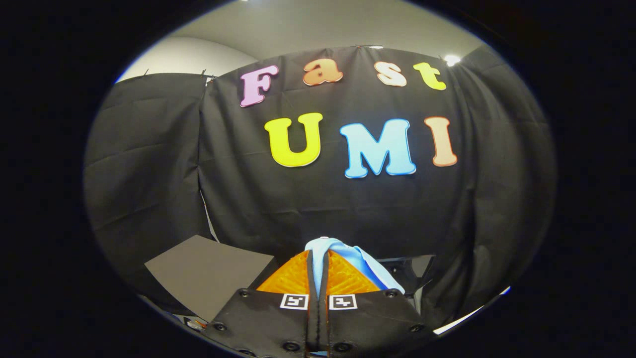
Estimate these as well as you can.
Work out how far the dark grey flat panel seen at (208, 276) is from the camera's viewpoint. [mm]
Around 253 mm.

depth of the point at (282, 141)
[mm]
Around 856 mm.

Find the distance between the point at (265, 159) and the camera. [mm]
Around 876 mm.

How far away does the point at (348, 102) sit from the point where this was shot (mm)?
Around 750 mm.

